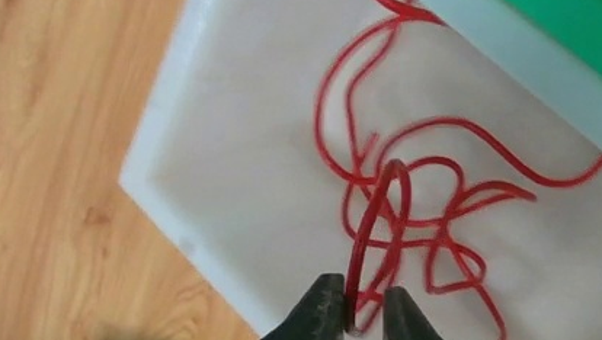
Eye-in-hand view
Question: i need the depth for the white bin @ (x=175, y=138)
Report lengths in millimetres. Roughly is fine. Leave out the unit.
Answer: 207

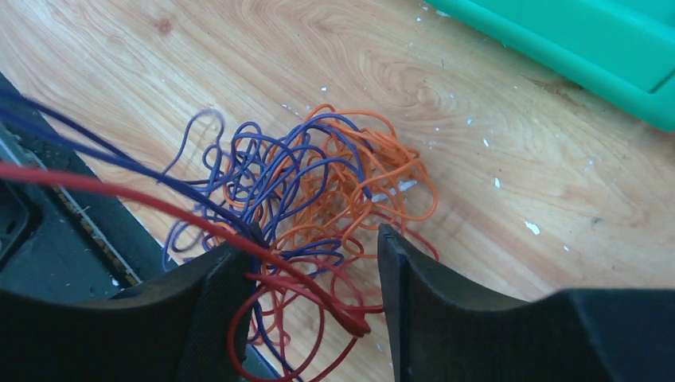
Question: i need the depth for the point at (x=17, y=341)
Report lengths in millimetres. Roughly is fine. Leave out the unit.
Answer: 38

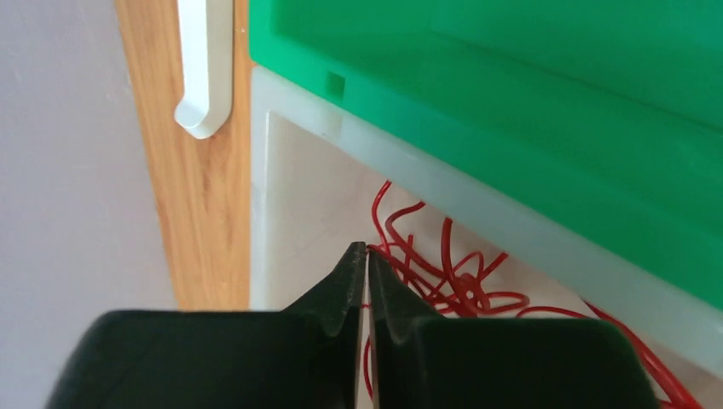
Question: i need the depth for the point at (x=62, y=324)
Report lengths in millimetres. Roughly is fine. Leave out the unit.
Answer: 433

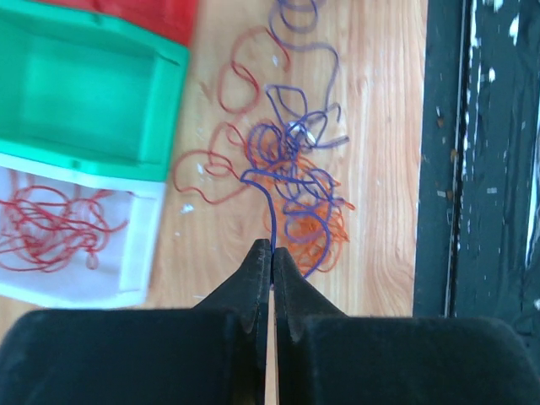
Question: i need the depth for the worktop @ (x=386, y=93)
Report lengths in millimetres. Roughly is fine. Leave out the unit.
Answer: 336

